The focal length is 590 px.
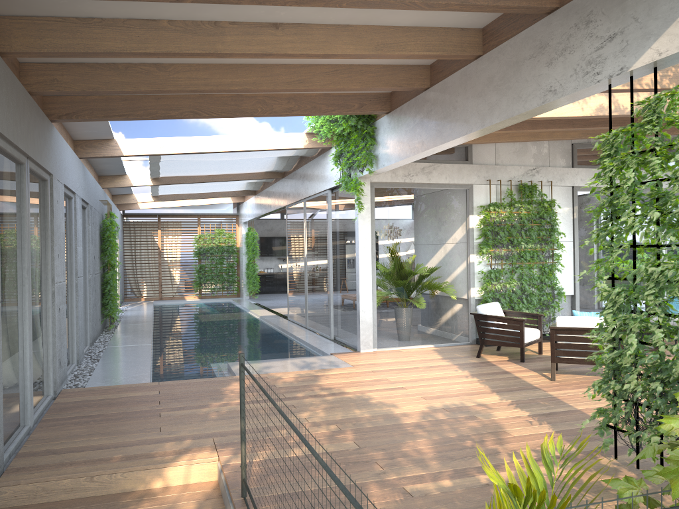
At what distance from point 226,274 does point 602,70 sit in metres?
18.7

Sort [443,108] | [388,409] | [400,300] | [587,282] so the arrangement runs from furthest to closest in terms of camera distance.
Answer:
[587,282] → [400,300] → [443,108] → [388,409]

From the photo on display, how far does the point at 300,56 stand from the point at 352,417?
3.32m

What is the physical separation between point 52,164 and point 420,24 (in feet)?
13.9

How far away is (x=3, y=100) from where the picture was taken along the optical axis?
444 centimetres

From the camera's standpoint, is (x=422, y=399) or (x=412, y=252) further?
(x=412, y=252)

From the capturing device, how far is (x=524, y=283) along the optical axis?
9.72 m

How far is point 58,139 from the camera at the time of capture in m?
6.95

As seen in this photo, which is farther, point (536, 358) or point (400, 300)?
point (400, 300)

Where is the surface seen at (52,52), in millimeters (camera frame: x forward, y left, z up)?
(4534, 2216, 1557)

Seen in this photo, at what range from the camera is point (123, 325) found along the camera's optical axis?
13323 mm

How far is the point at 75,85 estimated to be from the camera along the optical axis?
560cm

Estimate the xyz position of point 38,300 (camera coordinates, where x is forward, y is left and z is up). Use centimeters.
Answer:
(600, 307, -47)

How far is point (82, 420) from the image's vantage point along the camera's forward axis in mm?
5548

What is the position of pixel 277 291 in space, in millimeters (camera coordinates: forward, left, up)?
(23588, 2487, -1503)

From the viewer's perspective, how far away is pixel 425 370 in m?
7.65

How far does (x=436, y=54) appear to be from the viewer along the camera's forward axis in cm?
550

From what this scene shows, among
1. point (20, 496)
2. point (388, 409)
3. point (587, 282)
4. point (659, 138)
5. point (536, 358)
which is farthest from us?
point (587, 282)

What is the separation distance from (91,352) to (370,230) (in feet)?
16.2

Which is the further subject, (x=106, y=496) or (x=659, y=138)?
(x=106, y=496)

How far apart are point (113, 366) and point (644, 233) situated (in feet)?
23.3

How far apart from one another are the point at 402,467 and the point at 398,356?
4.49 meters

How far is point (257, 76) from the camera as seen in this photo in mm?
6122
